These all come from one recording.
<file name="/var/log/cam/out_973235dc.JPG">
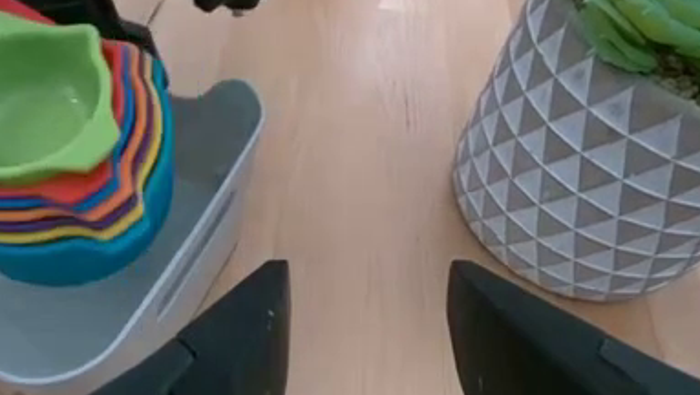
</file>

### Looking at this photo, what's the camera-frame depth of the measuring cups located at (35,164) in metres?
about 0.157 meters

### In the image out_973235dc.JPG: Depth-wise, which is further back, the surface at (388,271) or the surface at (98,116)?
the surface at (388,271)

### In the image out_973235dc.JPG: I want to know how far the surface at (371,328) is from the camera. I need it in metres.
about 0.262 meters

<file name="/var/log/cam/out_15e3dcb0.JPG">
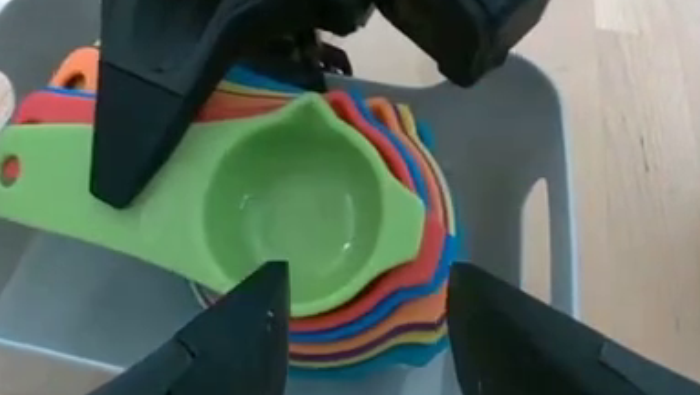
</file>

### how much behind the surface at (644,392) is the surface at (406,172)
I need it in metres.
about 0.089 meters

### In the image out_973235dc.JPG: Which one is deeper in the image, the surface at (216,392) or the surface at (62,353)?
the surface at (62,353)

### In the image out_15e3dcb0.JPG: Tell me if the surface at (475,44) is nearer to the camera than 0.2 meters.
yes

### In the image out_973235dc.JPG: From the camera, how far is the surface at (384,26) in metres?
about 0.398 meters

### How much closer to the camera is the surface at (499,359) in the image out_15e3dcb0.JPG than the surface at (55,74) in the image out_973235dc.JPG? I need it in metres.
0.091 meters

